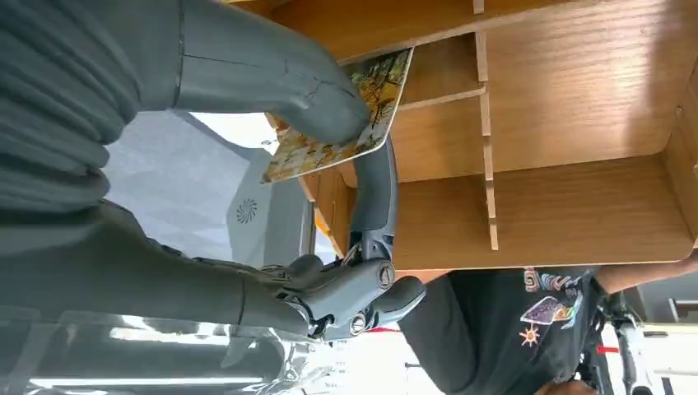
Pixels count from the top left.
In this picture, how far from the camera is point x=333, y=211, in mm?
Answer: 229
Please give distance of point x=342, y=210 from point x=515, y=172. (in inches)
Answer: 4.5
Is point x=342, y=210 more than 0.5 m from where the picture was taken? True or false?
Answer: False
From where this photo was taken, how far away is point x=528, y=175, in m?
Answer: 0.224
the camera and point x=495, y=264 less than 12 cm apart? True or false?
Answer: False
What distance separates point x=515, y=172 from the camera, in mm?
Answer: 229
